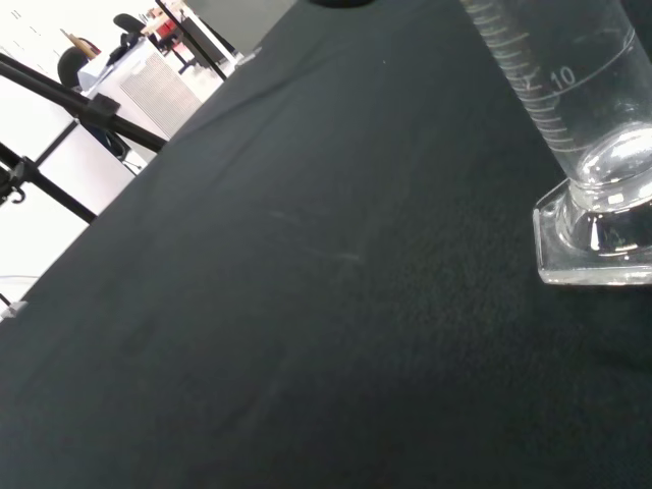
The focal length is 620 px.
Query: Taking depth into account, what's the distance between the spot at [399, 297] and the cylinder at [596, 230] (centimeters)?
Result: 7.0 centimetres.
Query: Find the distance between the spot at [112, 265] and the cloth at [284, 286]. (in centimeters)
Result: 25.9 centimetres.
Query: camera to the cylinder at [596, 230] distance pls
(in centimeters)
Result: 16.6 centimetres.
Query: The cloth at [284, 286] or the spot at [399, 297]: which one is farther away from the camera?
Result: The cloth at [284, 286].
